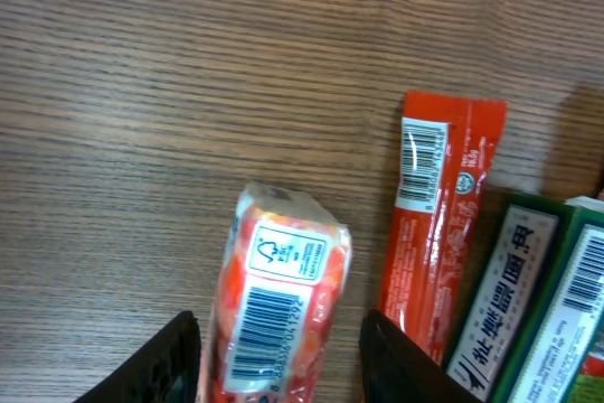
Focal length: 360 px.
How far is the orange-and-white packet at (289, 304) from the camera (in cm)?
8.9
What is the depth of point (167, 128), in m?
0.129
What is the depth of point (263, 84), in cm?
12.8
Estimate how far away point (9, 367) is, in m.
0.141
